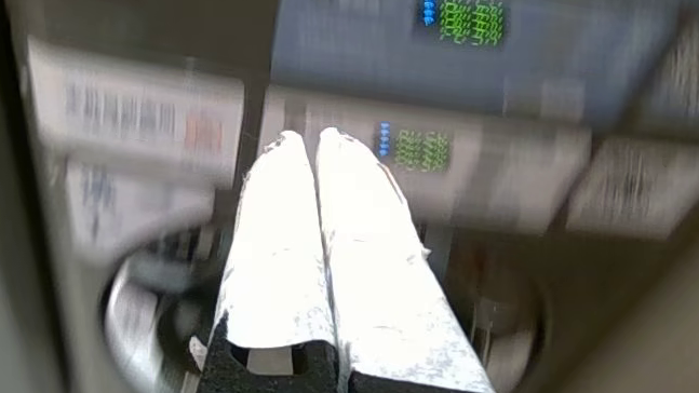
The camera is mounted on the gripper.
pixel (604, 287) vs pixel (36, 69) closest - Pixel (36, 69).
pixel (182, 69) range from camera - 563 mm.
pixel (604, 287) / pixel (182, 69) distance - 523 mm.
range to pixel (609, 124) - 612 mm.
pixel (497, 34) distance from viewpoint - 536 mm.
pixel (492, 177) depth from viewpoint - 656 mm.
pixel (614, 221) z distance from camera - 719 mm.
